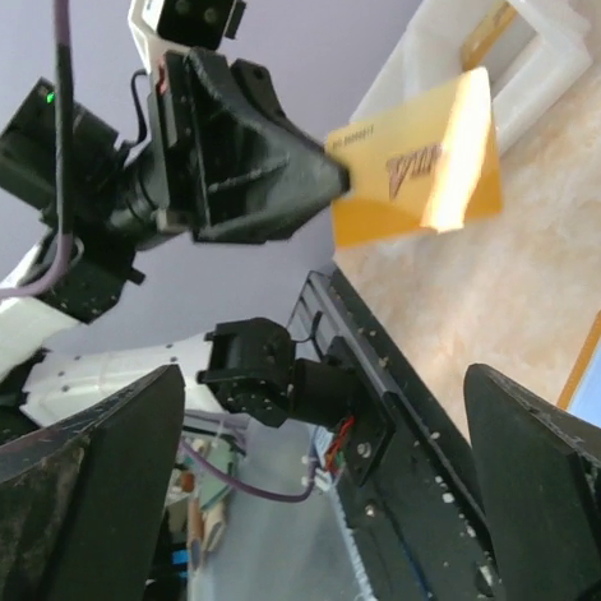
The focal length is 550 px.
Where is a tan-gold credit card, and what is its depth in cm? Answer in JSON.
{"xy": [419, 155], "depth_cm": 21.6}
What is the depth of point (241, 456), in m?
0.870
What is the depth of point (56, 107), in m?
0.304
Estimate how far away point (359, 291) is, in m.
0.651
